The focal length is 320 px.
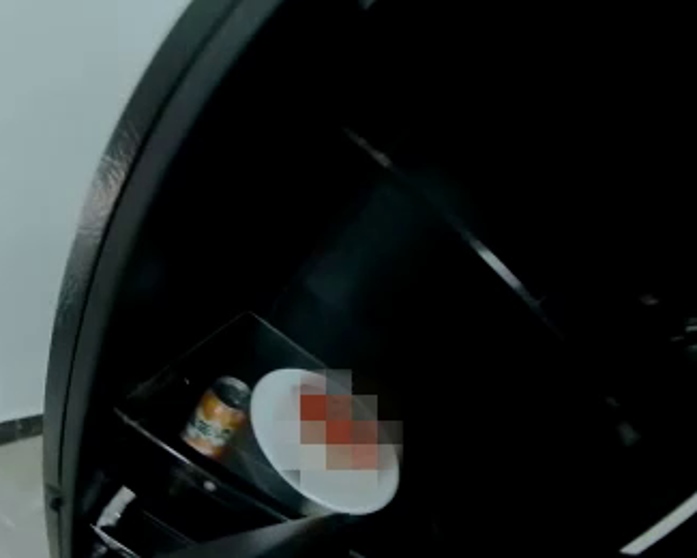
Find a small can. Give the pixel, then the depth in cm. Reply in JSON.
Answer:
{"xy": [219, 417], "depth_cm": 35.6}

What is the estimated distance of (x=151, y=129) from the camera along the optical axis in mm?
113

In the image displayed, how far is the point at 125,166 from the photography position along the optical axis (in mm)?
118

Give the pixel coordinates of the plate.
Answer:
(327,438)

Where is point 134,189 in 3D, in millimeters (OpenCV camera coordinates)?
(-83, -37, 120)

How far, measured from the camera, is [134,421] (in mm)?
176

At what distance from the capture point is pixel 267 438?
8.51 inches

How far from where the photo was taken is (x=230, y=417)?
0.36 metres

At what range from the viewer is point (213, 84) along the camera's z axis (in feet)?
0.36

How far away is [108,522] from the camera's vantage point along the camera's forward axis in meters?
0.24

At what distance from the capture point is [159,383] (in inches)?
9.09
